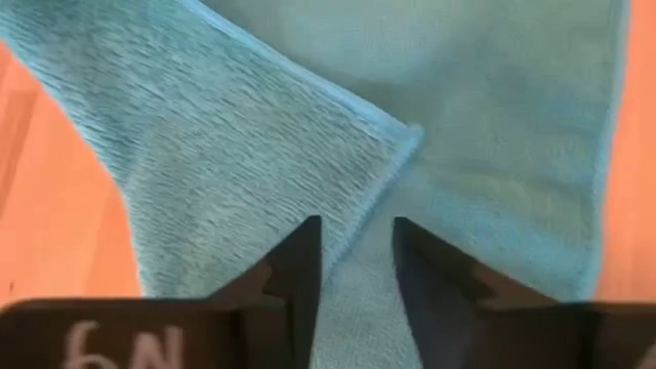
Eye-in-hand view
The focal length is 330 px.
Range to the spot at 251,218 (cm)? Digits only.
13.9
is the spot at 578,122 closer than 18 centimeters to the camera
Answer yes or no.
yes
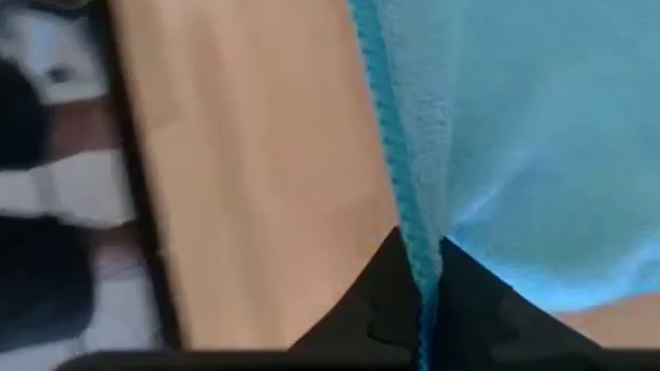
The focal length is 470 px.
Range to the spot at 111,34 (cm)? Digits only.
38.0
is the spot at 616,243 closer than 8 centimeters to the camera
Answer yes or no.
no
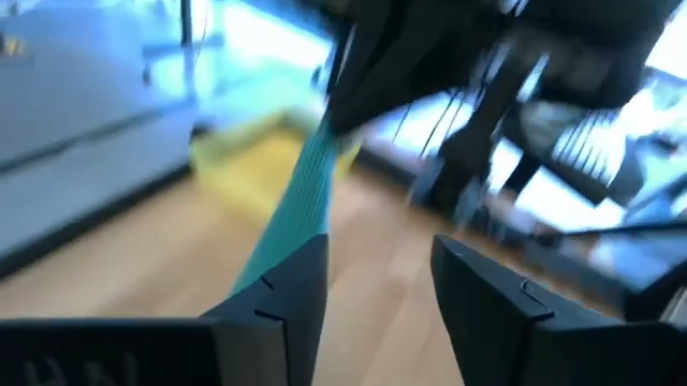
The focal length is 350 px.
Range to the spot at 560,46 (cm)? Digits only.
15.5
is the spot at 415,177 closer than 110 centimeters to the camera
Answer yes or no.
yes
